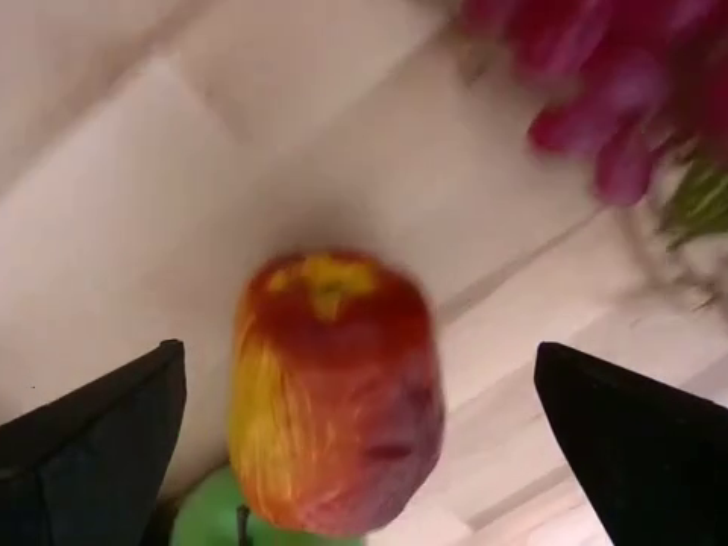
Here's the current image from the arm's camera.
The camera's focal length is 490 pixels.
Say how the jaws should travel, in their own frame, to arrive at the red-yellow apple. (Unit: mm) Digits only. Positive means left and down and forward.
7, 17, 13
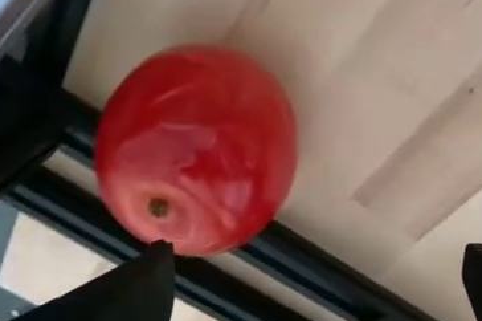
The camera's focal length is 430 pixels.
Say how the jaws should travel, in their own frame, to arrive at the red apple. (Unit: mm) Digits only. Count left and down and forward as positive.
42, -14, 49
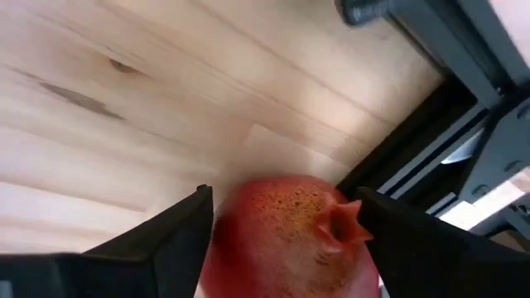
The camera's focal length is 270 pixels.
Say how the jaws should travel, in their own frame, to arrive at the dark frame rail @ <431, 141>. (Unit: mm) Digits only. Positive means left and down and forward.
-72, -13, 29
